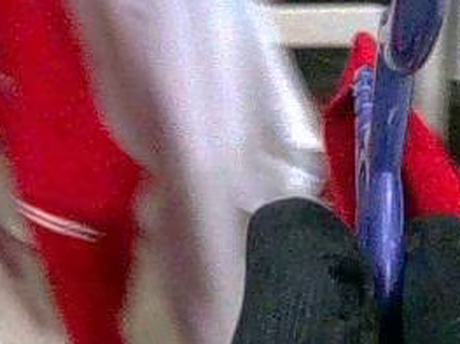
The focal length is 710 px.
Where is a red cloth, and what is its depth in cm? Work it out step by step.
Location: (77, 184)
Endpoints: (16, 191), (122, 152)
Size in the image = sqrt((122 - 16)^2 + (191 - 152)^2) = 113 px
True size: about 8.1 cm
Depth = focal length * true size / size in the image = 710 * 8.1 / 113 = 50.9 cm
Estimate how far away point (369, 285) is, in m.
0.075
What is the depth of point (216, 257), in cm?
62.5
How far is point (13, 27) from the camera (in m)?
0.498
